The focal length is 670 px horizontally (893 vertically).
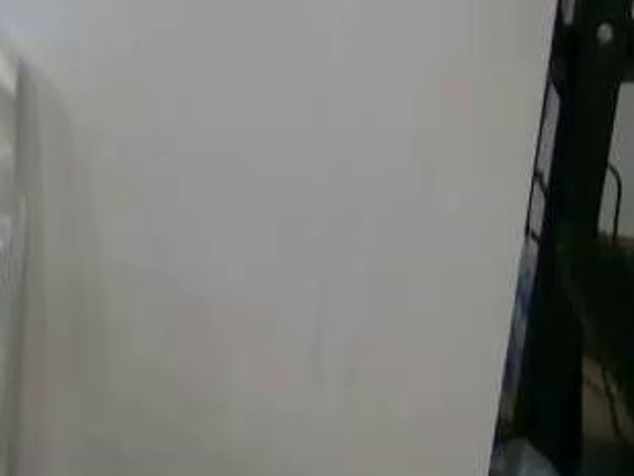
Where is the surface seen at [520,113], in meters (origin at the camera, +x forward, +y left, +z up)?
(0.447, -0.126, 0.059)

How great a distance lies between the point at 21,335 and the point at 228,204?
0.558ft

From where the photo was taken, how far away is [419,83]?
447mm

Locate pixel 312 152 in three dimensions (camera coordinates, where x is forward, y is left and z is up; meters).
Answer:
(0.455, 0.004, 0.043)

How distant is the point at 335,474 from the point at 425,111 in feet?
0.650

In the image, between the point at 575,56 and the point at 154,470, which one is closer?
the point at 154,470

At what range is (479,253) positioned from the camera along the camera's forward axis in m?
0.458

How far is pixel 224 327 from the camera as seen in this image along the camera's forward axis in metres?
0.471

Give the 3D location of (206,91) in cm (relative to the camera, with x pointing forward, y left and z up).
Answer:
(45.3, 7.7, 7.6)

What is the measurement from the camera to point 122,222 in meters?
0.466

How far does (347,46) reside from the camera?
1.464 feet

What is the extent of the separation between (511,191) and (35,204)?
0.329 meters

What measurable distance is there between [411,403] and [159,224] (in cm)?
19.8

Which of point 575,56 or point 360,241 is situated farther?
point 575,56

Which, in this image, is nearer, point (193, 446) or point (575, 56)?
point (193, 446)

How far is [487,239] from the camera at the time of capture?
457 mm

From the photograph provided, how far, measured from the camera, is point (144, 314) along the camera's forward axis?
0.473 m

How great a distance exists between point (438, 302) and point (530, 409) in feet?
0.811

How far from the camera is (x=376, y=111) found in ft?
1.477

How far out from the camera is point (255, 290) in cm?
46.7

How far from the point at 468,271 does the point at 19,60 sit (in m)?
0.325
